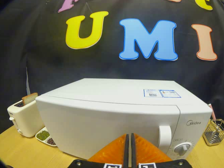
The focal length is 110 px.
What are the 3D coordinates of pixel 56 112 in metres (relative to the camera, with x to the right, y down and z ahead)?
(-0.120, 0.065, 0.205)

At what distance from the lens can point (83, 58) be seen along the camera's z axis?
0.680 metres

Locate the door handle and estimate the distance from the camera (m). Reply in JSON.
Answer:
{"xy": [164, 138], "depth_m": 0.136}

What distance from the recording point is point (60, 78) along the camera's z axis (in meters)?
0.737

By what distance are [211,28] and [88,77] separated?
90.7cm

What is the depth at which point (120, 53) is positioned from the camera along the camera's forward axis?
0.622 m

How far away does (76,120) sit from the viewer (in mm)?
194

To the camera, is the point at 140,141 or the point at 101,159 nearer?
the point at 101,159

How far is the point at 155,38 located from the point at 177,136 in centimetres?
58.5

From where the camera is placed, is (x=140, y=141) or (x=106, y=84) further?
(x=106, y=84)

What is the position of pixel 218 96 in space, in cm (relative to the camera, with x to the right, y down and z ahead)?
(63.6, 7.5, 43.7)

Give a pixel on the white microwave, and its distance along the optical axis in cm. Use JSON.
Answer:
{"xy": [115, 113], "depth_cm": 16.8}

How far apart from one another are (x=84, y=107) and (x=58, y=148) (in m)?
0.318

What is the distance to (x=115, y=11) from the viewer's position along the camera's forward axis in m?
0.582

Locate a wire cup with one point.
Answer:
[215, 132]

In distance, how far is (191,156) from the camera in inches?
8.30

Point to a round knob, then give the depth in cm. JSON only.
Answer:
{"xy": [182, 149], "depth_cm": 15.0}

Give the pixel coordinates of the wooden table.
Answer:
(23,158)

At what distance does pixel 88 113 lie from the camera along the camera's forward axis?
18.1 centimetres

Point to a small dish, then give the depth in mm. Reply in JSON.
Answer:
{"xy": [45, 137], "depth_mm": 377}

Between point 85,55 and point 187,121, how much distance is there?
0.669m

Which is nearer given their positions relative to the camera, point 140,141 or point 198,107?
point 140,141

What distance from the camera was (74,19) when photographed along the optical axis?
65.6 centimetres
